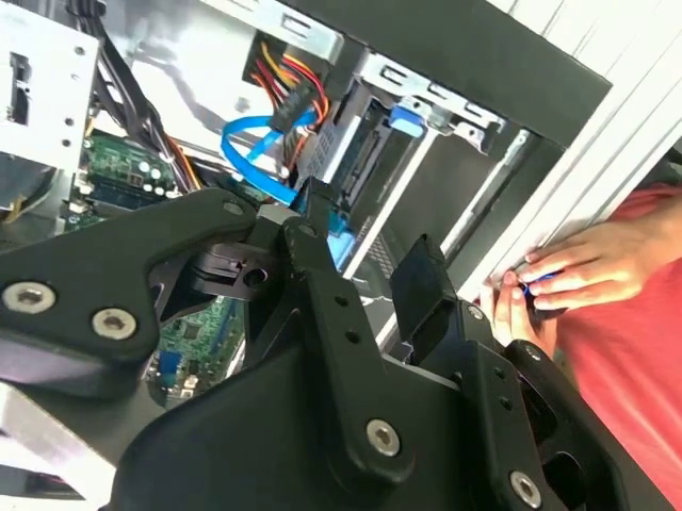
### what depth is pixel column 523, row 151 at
22.2 cm.

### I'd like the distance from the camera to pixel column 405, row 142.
22.5 cm.

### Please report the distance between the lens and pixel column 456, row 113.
21.5 cm.

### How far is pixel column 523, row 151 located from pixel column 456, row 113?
4.2 cm.

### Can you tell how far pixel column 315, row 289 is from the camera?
9.1 cm.

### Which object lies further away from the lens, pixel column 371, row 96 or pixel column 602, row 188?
Pixel column 602, row 188.

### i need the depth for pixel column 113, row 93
22.8 cm.

